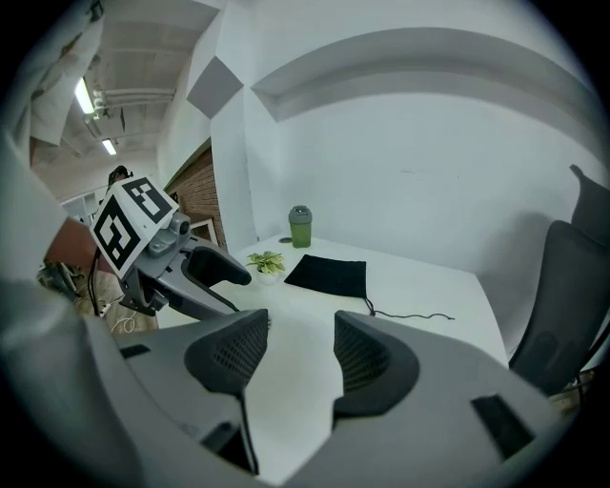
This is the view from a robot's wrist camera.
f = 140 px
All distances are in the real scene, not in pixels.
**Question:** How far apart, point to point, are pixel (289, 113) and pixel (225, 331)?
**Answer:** 0.812 m

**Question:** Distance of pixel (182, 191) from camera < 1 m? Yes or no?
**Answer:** No

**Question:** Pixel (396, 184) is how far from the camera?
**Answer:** 0.434 m

